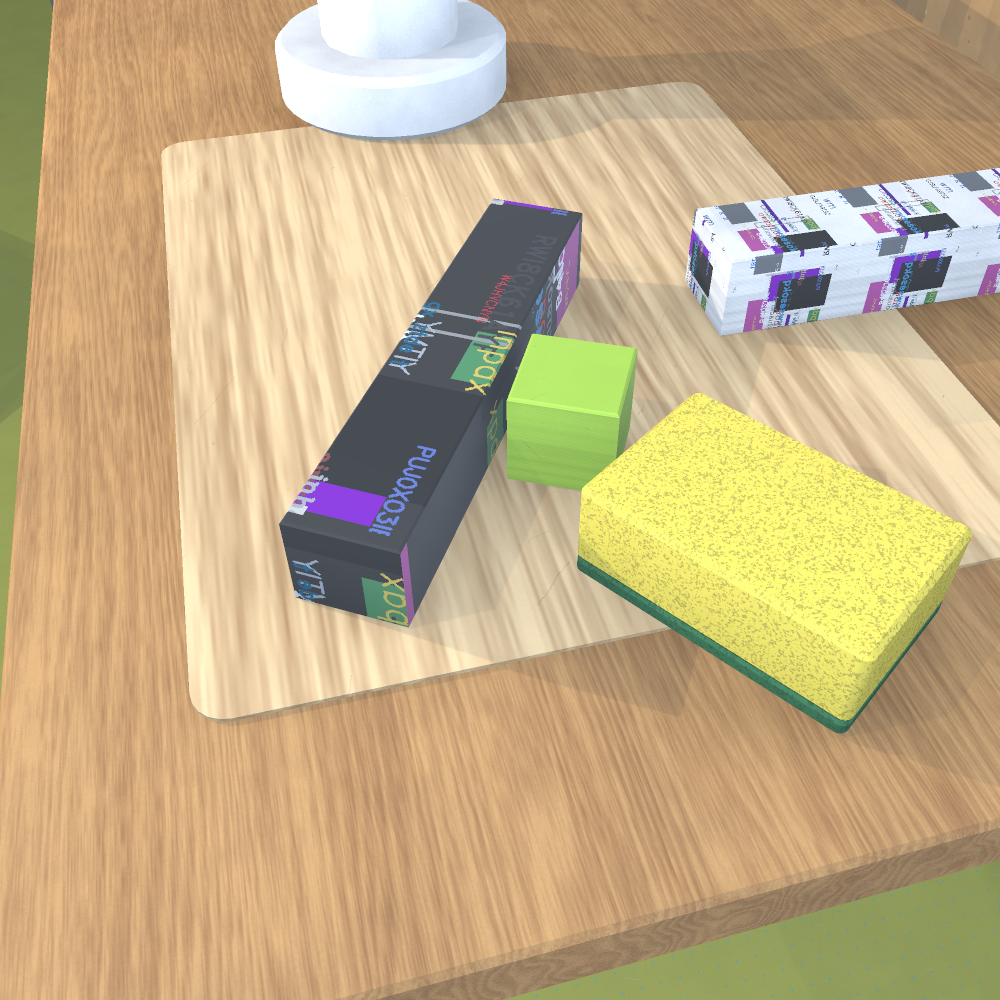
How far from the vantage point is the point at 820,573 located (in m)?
0.312

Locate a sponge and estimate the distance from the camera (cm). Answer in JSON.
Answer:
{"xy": [769, 555], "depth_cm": 31.7}

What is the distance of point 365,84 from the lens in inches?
22.12

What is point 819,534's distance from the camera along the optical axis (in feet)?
1.059

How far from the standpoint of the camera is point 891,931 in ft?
3.195

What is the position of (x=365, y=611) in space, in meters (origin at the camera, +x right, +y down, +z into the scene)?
(-0.044, 0.037, 0.349)

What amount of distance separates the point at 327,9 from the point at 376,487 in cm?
35.3

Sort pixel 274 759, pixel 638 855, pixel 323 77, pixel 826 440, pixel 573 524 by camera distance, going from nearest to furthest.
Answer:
pixel 638 855, pixel 274 759, pixel 573 524, pixel 826 440, pixel 323 77

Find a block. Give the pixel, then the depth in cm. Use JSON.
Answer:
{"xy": [568, 410], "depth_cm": 36.5}

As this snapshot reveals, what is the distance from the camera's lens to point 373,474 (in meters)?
0.345

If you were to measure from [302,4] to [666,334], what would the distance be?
43.4 cm

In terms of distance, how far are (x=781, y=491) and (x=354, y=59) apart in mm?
377

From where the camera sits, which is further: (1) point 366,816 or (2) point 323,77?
(2) point 323,77

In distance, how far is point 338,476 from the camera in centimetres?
34.5

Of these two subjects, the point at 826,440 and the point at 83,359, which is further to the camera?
the point at 83,359

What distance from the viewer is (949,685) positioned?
0.332 m

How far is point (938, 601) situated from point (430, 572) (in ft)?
0.537

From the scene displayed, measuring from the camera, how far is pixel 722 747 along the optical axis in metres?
0.318

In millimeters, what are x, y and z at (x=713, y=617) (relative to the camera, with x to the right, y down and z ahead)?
(66, 36, 327)
